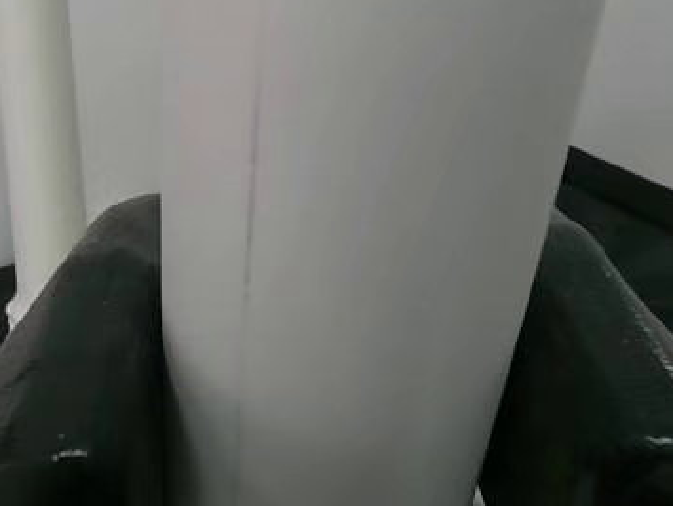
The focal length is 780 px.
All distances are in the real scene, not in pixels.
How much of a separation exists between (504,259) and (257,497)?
0.029m

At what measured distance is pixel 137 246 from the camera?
70 mm

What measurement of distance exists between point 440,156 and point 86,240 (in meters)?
0.036

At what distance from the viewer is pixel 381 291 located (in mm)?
58

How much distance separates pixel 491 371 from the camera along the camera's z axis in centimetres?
6.7

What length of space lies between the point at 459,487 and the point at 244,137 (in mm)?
38

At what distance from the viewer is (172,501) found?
7.3cm

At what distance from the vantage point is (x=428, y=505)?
0.234 feet

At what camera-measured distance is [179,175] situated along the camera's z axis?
6.0 centimetres

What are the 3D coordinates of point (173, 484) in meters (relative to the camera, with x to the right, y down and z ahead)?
(-0.015, 0.021, 0.072)

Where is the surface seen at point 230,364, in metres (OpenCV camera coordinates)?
(-0.009, 0.009, 0.063)

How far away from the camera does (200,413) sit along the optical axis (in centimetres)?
6.7

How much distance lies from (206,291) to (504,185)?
0.024 m

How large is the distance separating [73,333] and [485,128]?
0.117ft

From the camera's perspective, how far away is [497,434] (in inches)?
2.94

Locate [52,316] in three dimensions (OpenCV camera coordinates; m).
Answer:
(-0.023, 0.005, 0.062)

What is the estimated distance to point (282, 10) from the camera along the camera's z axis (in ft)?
0.173
